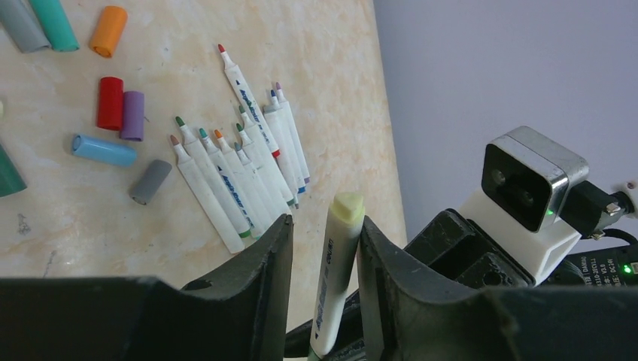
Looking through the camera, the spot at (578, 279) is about 19 cm away.
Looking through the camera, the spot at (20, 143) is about 16 cm away.
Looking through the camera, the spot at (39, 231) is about 16 cm away.
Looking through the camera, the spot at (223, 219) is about 26 cm away.
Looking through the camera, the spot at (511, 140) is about 16 cm away.
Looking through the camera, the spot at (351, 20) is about 53 cm away.
